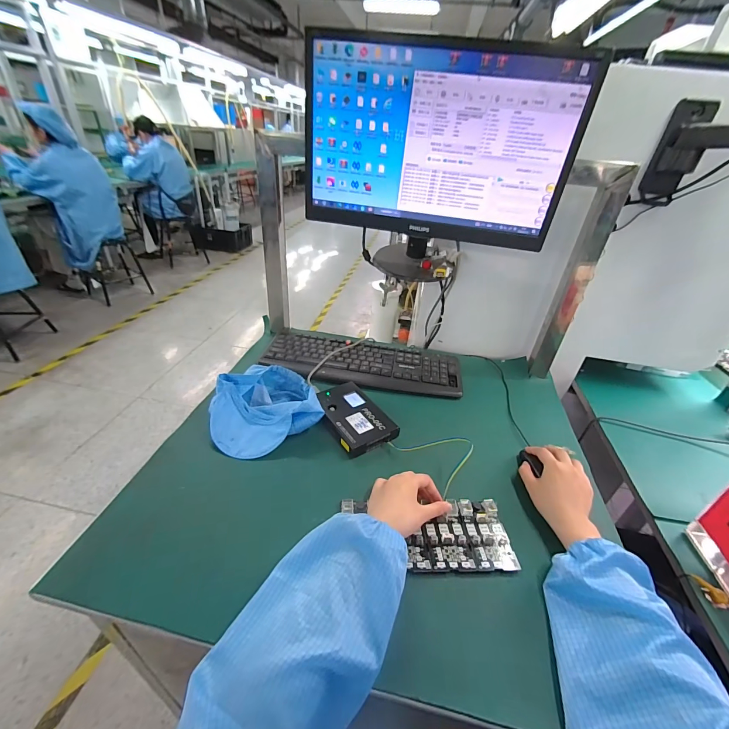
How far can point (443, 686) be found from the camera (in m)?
0.343

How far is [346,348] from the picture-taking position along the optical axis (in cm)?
79.5

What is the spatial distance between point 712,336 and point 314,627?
97.8cm

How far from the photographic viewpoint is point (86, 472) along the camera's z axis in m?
1.337

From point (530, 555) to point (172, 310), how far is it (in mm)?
2527

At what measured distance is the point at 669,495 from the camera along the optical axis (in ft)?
1.911

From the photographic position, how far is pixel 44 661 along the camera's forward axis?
892 millimetres

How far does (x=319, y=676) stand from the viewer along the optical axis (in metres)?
0.305

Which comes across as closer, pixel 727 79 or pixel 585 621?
pixel 585 621

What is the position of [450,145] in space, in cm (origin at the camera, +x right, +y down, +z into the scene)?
(13.8, -34.9, 54.8)

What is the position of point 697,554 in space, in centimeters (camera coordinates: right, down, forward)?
(47.7, 27.3, 49.2)

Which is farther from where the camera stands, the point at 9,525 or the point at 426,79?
the point at 9,525

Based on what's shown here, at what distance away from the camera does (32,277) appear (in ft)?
5.594

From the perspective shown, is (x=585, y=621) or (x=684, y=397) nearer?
(x=585, y=621)

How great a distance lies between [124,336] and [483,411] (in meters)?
2.253

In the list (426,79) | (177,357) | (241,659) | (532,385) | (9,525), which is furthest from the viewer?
(177,357)

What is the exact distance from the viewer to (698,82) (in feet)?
1.759

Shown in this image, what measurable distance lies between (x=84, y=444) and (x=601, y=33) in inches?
114.21

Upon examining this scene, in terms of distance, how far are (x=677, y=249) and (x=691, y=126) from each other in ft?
0.854

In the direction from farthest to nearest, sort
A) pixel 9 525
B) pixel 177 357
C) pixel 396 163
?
pixel 177 357 > pixel 9 525 > pixel 396 163

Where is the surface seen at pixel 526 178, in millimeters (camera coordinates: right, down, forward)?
(262, -299, 554)

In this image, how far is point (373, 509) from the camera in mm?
447

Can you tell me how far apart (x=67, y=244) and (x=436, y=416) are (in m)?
2.476
